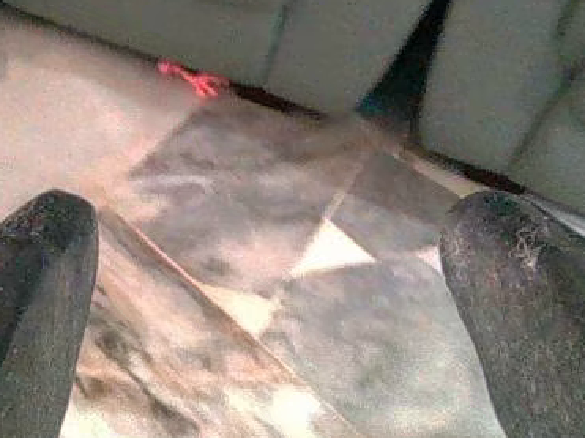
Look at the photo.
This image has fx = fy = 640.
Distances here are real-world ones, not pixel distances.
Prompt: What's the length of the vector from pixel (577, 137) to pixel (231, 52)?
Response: 548 mm.

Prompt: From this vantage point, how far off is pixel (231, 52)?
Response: 1047 mm.

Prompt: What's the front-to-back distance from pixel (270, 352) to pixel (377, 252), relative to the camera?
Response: 147 mm.

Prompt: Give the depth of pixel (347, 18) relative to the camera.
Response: 971 mm.

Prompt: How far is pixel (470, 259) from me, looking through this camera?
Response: 99 mm.

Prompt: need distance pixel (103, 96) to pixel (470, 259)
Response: 1077 mm.

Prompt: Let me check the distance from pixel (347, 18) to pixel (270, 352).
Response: 507 mm.

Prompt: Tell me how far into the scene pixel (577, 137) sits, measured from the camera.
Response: 997 mm.

